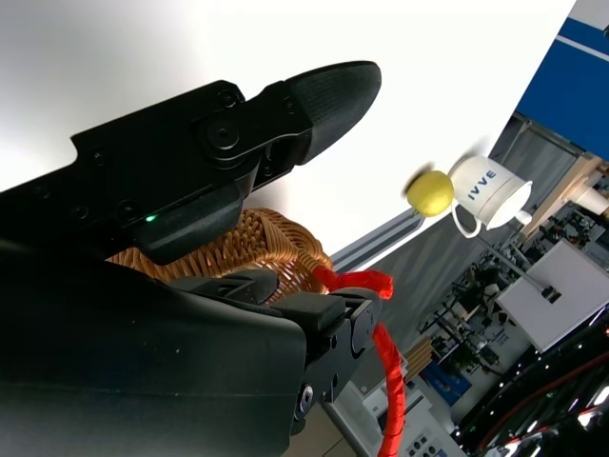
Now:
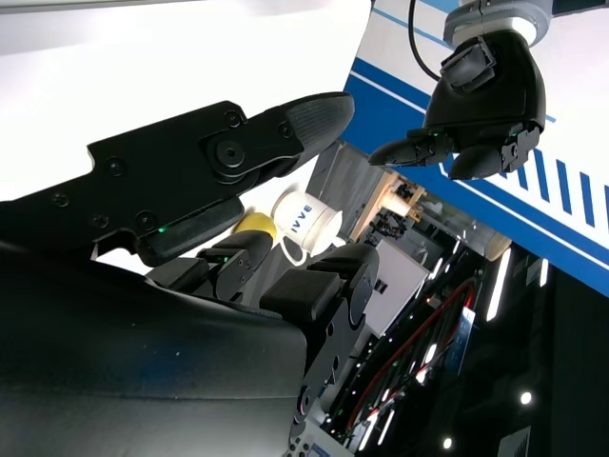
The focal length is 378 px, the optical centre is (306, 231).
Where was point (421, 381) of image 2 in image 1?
[584, 424]
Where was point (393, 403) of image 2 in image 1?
[541, 438]
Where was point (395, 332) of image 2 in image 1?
[554, 359]
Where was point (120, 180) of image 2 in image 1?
on the gripper
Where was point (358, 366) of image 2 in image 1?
[501, 385]
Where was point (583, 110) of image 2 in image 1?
out of view
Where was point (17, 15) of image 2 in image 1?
out of view
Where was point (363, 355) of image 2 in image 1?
[509, 374]
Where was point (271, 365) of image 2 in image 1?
on the gripper
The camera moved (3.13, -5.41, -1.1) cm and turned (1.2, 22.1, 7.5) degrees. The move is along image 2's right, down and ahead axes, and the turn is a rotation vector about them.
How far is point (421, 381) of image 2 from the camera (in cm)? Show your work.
In image 1: (584, 424)
Lens distortion: small
Corrected for the turn = (584, 424) rotated by (-1.2, -22.1, -7.5) degrees = (422, 375)
Parallax in y = 375 − 381 = -6 px, too small to triangulate
Estimated depth ≈ 391.5 cm
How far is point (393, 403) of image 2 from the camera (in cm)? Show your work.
In image 1: (541, 438)
Lens distortion: small
Corrected for the turn = (541, 438) rotated by (-1.2, -22.1, -7.5) degrees = (393, 397)
Parallax in y = 397 − 403 = -6 px, too small to triangulate
Estimated depth ≈ 393.1 cm
